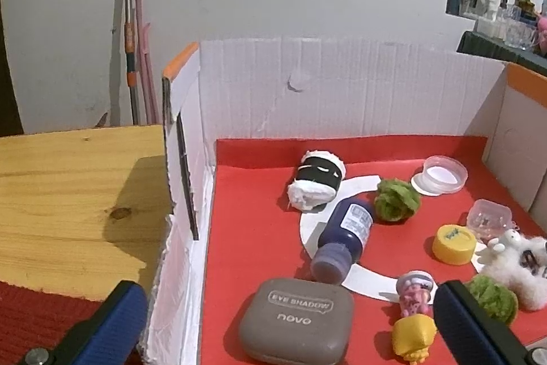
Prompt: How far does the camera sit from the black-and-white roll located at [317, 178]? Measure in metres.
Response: ~0.246 metres

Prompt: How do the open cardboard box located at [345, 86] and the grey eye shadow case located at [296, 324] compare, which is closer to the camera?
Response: the grey eye shadow case

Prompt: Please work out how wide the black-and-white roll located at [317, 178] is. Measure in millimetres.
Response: ~35 millimetres

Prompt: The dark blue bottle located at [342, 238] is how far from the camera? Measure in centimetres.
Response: ~19.0 centimetres

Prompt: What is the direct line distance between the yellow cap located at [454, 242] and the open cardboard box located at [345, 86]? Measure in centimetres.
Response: ~14.7 centimetres

